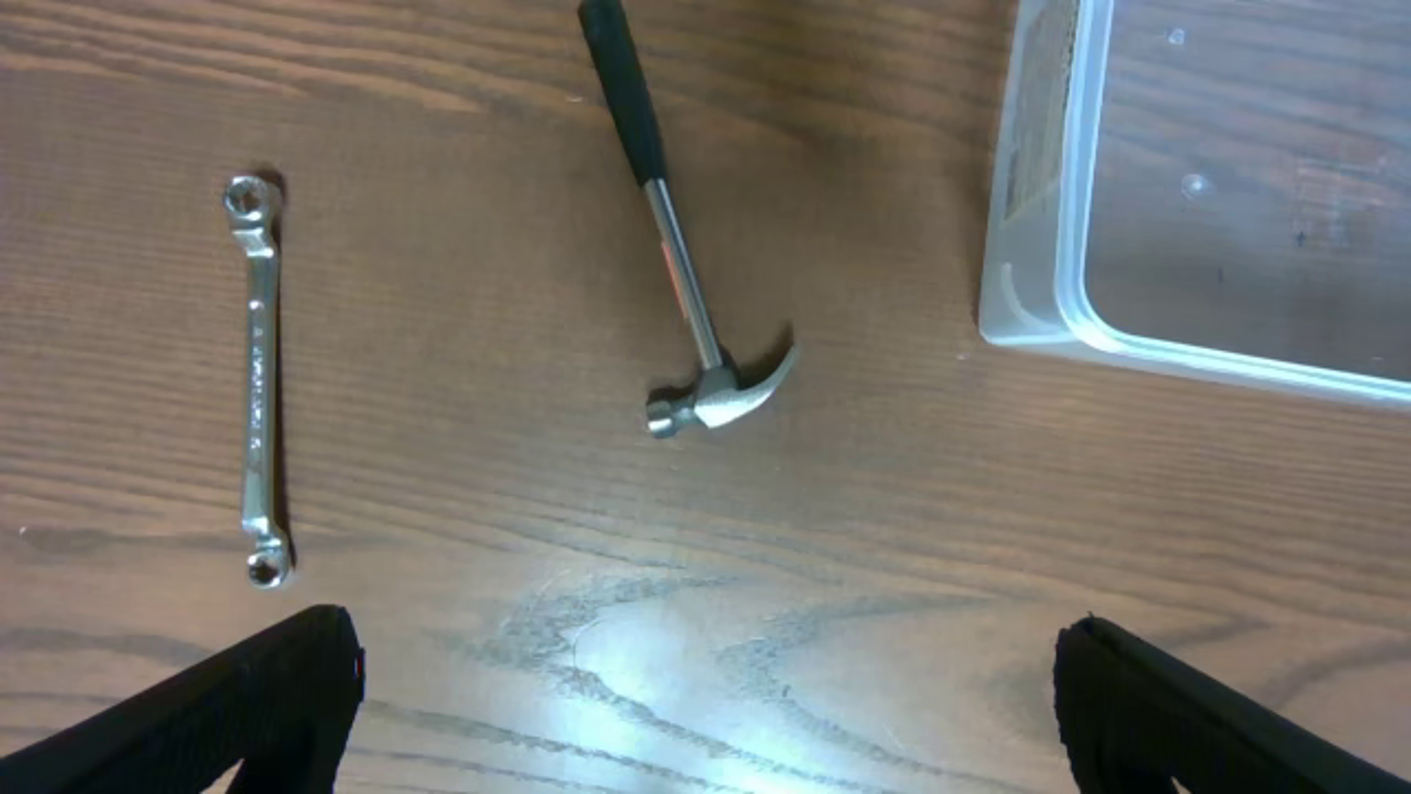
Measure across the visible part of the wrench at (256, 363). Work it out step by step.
Actual size ≈ 16.8 cm
Opposite edges: (251, 177), (264, 587)
Size in pixels = √((264 - 251)² + (587 - 177)²) = 410 px
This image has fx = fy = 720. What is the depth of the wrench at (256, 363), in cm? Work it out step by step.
Depth = focal length × actual size / size in pixels = 720 × 16.8 / 410 = 29.5 cm
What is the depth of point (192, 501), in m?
0.291
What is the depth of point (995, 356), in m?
0.299
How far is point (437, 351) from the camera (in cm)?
29.5
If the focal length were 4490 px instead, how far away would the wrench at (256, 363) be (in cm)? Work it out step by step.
Depth = focal length × actual size / size in pixels = 4490 × 16.8 / 410 = 184.0 cm
